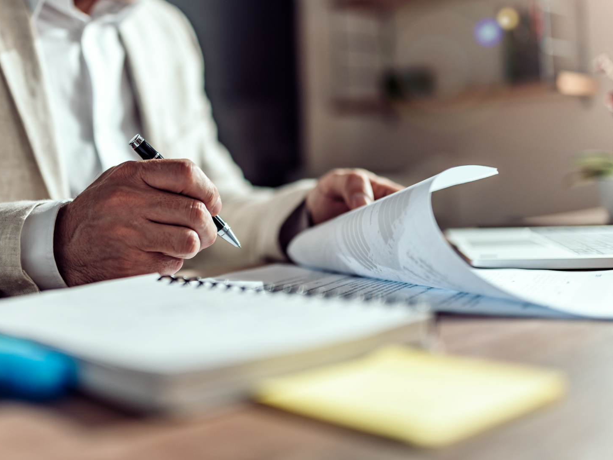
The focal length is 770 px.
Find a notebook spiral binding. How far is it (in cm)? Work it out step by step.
Position in the image: (303, 292)
Endpoints: (158, 280), (428, 304)
Span in the image = √((428 - 158)² + (304 - 280)²) = 271 px
Actual span ≈ 17.0 cm
Depth = focal length × actual span / span in the image = 770 × 17.0 / 271 = 48.3 cm
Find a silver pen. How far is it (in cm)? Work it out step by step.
Position in the image: (155, 155)
Endpoints: (133, 137), (240, 246)
Span in the image = √((240 - 133)² + (246 - 137)²) = 153 px
Actual span ≈ 13.1 cm
Depth = focal length × actual span / span in the image = 770 × 13.1 / 153 = 65.9 cm
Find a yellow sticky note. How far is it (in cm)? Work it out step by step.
Position in the image: (416, 395)
Endpoints: (259, 395), (563, 392)
Span in the image = √((563 - 259)² + (395 - 392)²) = 304 px
Actual span ≈ 11.8 cm
Depth = focal length × actual span / span in the image = 770 × 11.8 / 304 = 29.9 cm
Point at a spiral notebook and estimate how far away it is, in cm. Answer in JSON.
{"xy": [194, 336], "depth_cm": 32.8}
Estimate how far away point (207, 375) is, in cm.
30.1
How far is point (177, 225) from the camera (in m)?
0.583
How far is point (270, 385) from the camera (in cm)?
31.0
